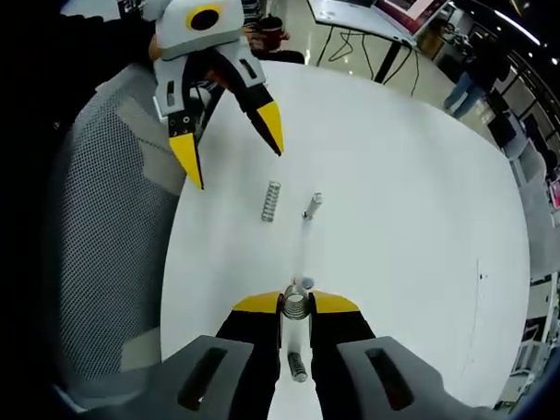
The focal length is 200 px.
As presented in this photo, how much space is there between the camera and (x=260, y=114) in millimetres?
155

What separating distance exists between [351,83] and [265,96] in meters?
0.351

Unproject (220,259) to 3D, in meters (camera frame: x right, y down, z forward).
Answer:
(-0.075, 0.062, 0.230)

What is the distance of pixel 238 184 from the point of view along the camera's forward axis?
0.268 meters

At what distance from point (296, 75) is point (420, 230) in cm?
40.8

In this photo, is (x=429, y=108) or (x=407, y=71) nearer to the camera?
(x=429, y=108)

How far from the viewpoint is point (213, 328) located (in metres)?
0.199

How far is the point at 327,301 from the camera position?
3.67 inches

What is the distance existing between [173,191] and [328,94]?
1.156 ft

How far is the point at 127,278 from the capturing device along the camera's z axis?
0.192 m

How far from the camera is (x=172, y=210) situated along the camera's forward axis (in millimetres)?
288

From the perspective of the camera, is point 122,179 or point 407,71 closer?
point 122,179

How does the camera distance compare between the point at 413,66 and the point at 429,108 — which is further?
the point at 413,66

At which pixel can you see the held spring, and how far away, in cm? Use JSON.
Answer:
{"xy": [297, 305], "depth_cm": 10.7}

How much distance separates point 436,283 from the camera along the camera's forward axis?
0.227 m

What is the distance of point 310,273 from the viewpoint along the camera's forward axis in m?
0.230

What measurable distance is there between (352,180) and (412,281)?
182 mm

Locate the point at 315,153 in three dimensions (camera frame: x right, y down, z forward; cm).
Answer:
(5.6, -8.8, 29.3)
